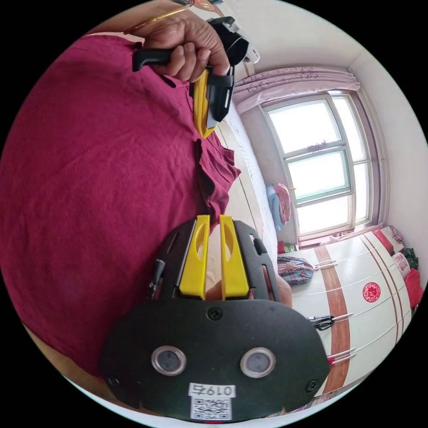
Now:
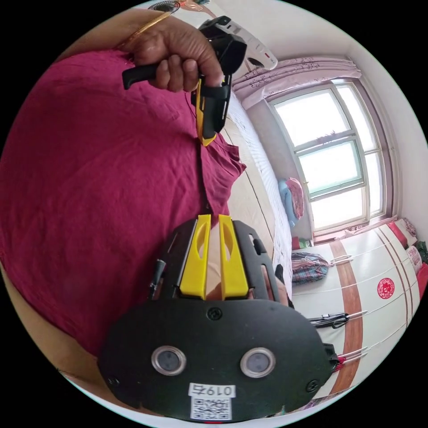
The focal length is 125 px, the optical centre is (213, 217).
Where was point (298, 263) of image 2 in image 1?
[283, 267]
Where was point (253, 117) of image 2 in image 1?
[246, 122]
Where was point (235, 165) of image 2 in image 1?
[230, 169]
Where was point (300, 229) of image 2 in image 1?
[286, 234]
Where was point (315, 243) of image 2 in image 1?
[300, 248]
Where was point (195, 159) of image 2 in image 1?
[193, 162]
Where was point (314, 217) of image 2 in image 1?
[299, 223]
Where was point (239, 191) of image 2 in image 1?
[232, 196]
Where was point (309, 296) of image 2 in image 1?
[294, 299]
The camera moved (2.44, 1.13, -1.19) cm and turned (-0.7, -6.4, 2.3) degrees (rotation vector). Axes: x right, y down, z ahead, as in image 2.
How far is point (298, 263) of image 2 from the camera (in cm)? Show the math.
In image 1: (283, 267)
Lens distortion: too large to triangulate
Depth by eye: about 214.8 cm
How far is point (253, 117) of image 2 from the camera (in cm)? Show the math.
In image 1: (246, 122)
Lens distortion: too large to triangulate
Depth by eye: about 226.0 cm
